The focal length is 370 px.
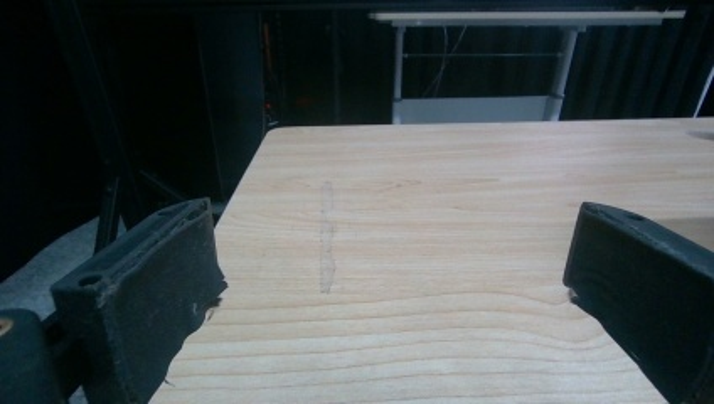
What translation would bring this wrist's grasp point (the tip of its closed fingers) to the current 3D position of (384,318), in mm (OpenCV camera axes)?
(4, 51, 70)

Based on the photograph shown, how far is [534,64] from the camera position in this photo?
1.702 meters

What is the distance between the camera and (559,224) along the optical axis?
0.867 ft

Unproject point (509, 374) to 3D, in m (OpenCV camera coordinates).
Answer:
(0.064, 0.073, 0.153)

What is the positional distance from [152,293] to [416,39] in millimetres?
1790

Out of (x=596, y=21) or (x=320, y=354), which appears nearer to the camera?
(x=320, y=354)

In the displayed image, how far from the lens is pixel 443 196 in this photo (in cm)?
30.8

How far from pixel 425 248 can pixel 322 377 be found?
0.375ft

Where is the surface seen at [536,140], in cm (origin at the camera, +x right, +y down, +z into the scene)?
(21.6, -7.5, 43.9)

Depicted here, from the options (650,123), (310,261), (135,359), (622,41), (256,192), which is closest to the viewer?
(135,359)

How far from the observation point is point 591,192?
0.310 meters

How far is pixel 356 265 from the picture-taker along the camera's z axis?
0.226m

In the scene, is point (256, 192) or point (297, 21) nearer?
point (256, 192)

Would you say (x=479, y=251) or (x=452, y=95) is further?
(x=452, y=95)

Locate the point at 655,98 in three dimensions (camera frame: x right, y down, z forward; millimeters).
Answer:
(1446, -504, 1755)

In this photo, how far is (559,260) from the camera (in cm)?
22.6

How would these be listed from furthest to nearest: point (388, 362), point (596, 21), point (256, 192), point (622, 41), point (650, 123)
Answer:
point (622, 41), point (596, 21), point (650, 123), point (256, 192), point (388, 362)

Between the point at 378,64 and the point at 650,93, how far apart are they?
4.412ft

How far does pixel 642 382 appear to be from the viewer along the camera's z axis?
0.149 m

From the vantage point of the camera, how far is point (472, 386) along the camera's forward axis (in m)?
0.149

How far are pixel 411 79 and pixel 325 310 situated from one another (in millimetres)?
1696

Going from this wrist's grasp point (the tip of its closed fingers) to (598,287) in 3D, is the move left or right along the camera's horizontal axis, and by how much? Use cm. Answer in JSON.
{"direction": "right", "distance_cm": 4.5}

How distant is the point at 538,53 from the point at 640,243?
189.4 cm

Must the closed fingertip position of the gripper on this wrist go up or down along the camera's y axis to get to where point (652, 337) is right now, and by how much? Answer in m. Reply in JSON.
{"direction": "down", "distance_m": 0.019}

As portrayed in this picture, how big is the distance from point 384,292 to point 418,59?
66.53 inches

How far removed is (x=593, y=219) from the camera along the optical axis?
0.272 feet

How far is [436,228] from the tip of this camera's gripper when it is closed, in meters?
0.156
